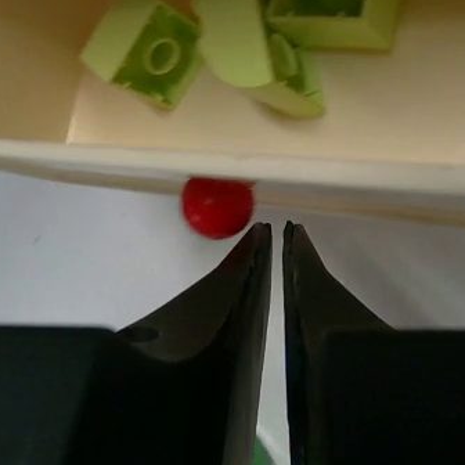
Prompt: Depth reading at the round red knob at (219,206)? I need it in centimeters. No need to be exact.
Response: 14

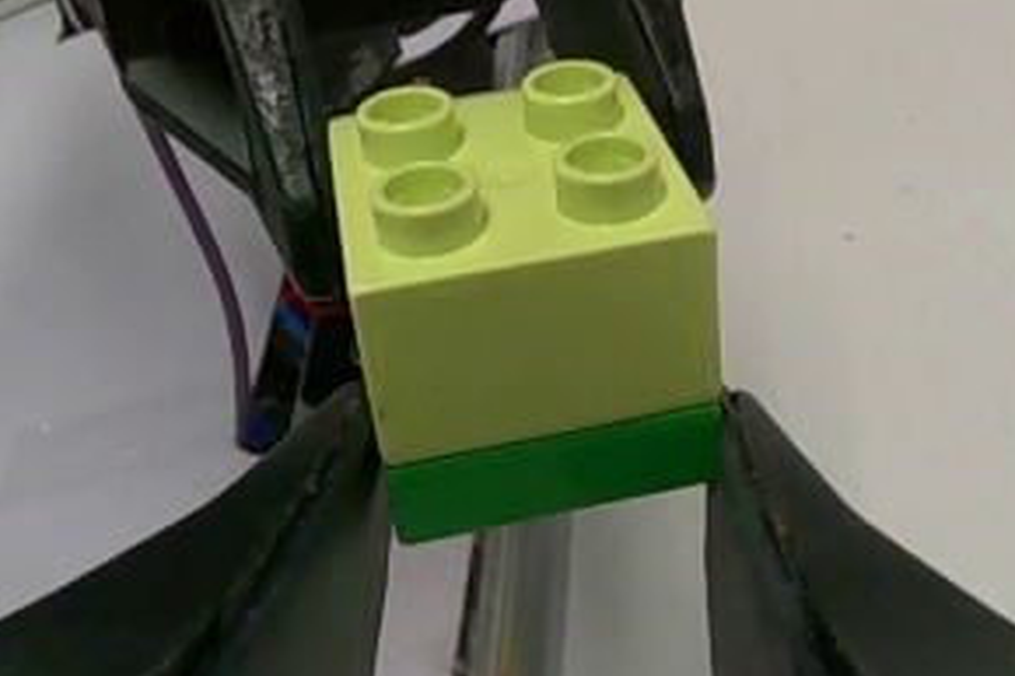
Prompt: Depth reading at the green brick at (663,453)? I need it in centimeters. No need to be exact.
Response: 13

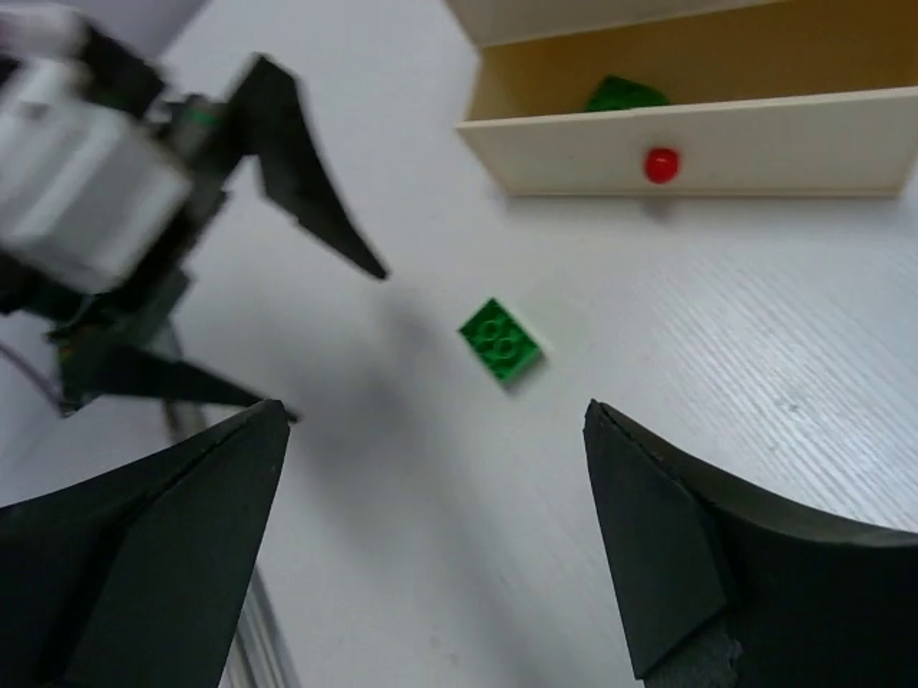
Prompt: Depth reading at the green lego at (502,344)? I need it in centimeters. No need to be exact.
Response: 34

